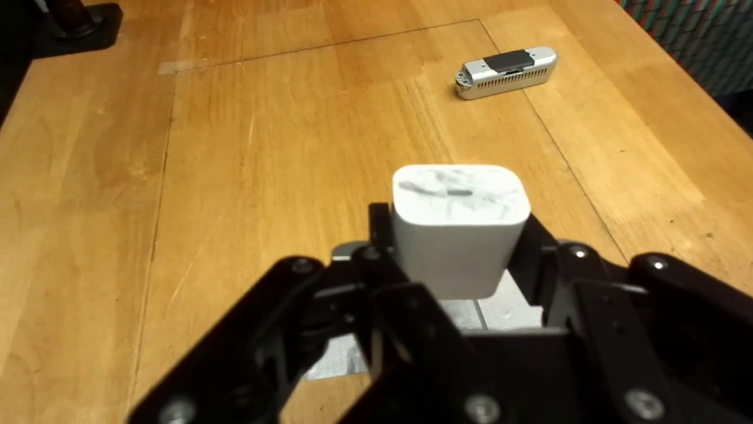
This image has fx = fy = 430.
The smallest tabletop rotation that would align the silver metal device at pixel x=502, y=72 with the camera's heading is 81°.
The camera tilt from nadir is 36°.
